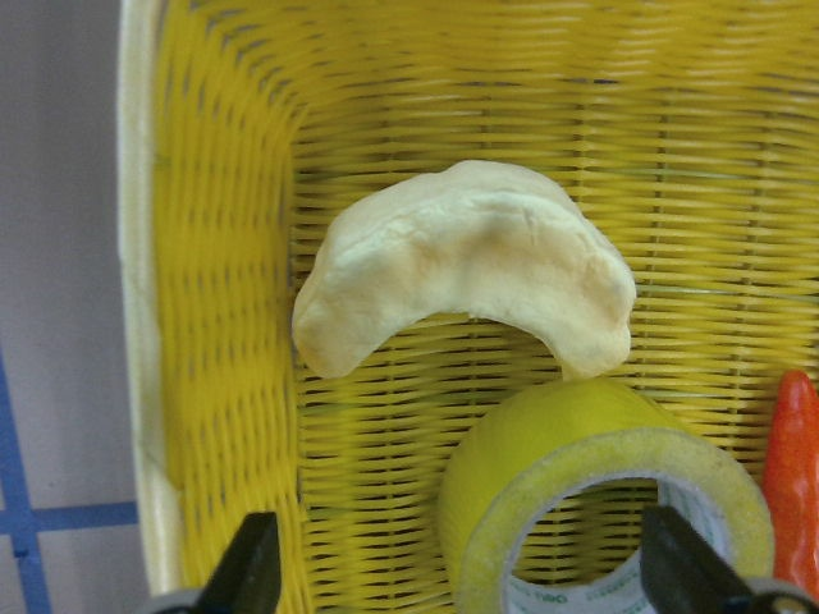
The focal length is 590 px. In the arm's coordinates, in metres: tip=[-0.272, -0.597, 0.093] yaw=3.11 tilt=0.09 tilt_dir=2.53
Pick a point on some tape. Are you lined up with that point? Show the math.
Tape: at (561, 438)
Spot straight below the gripper: (430, 431)
Offset right in the picture ~ 0.038 m
Offset up in the picture ~ 0.012 m
Picture right, in the arm's axes = (cos(yaw), sin(yaw)) = (cos(3.11), sin(3.11)) = (-1.000, 0.032)
Picture up, in the arm's axes = (-sin(yaw), cos(yaw)) = (-0.032, -1.000)
Move = offset right * picture right + offset up * picture up = 0.038 * (-1.000, 0.032) + 0.012 * (-0.032, -1.000) = (-0.038, -0.011) m
Goal = tip + move = (-0.272, -0.597) + (-0.038, -0.011) = (-0.310, -0.608) m
Length of the move = sqrt((-0.038)**2 + (-0.011)**2) = 0.040 m
Lined up (within 0.02 m)? 0.040 >= 0.02, so no
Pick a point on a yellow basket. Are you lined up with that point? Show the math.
Yellow basket: at (269, 111)
Spot straight below the gripper: (430, 431)
Offset right in the picture ~ -0.053 m
Offset up in the picture ~ 0.117 m
Picture right, in the arm's axes = (cos(yaw), sin(yaw)) = (cos(3.11), sin(3.11)) = (-1.000, 0.032)
Picture up, in the arm's axes = (-sin(yaw), cos(yaw)) = (-0.032, -1.000)
Move = offset right * picture right + offset up * picture up = -0.053 * (-1.000, 0.032) + 0.117 * (-0.032, -1.000) = (0.049, -0.119) m
Goal = tip + move = (-0.272, -0.597) + (0.049, -0.119) = (-0.223, -0.716) m
Length of the move = sqrt(0.049**2 + (-0.119)**2) = 0.129 m
Lined up (within 0.02 m)? 0.129 >= 0.02, so no
